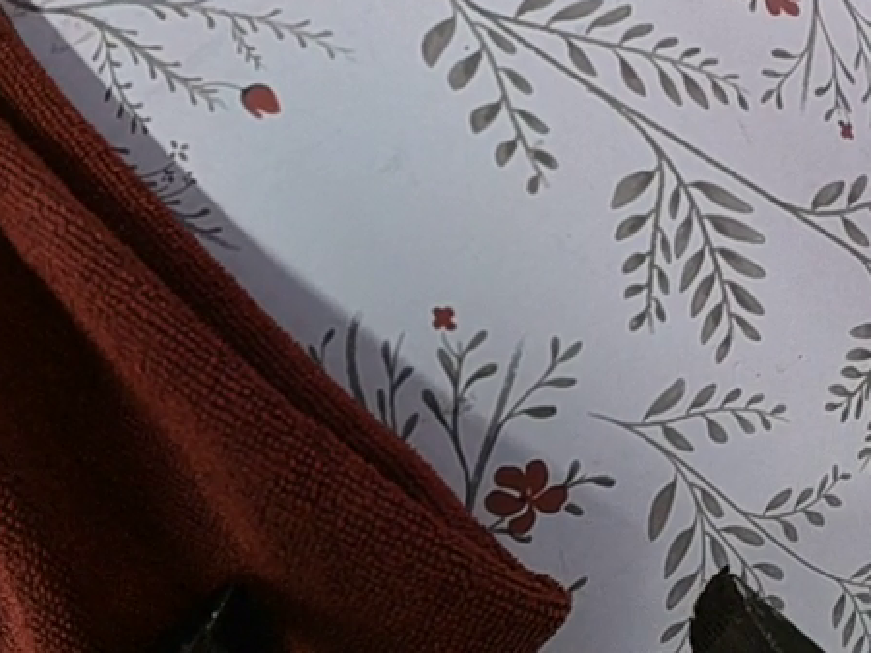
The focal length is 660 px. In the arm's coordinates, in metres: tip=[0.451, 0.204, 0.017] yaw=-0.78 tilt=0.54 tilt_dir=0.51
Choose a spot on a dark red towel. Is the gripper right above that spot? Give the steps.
Dark red towel: pixel (90, 440)
Spot straight below the gripper: (478, 618)
Gap right in the image ~ -0.057 m
Gap up in the image ~ 0.029 m
Image right, in the arm's axes = (cos(yaw), sin(yaw)) = (cos(-0.78), sin(-0.78)) = (0.711, -0.703)
Image up, in the arm's axes = (-sin(yaw), cos(yaw)) = (0.703, 0.711)
Move = gap right * image right + gap up * image up = -0.057 * (0.711, -0.703) + 0.029 * (0.703, 0.711) = (-0.020, 0.061) m
New position = tip + move = (0.451, 0.204) + (-0.020, 0.061) = (0.431, 0.265) m
Length of the move = sqrt((-0.020)**2 + 0.061**2) = 0.064 m
Lined up (within 0.02 m)? 0.064 >= 0.02, so no
